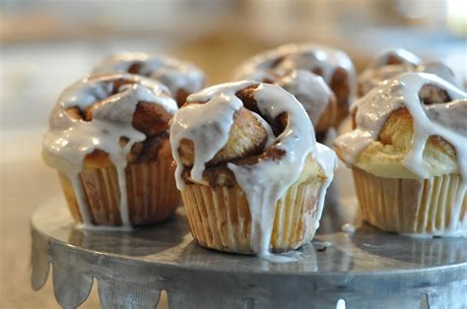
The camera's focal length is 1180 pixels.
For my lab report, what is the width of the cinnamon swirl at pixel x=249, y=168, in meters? About 0.070 meters, judging by the image.
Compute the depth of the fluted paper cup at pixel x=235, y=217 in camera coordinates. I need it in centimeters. The depth is 55.8 centimeters.
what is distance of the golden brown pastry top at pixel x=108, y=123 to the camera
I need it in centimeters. Close to 60.4 centimeters.
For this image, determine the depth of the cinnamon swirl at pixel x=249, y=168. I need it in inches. 21.2 inches.
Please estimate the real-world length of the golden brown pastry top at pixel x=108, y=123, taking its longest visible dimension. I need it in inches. Roughly 2.8 inches at its longest.
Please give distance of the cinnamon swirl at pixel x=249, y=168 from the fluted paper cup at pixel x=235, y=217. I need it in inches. It comes to 1.2 inches.
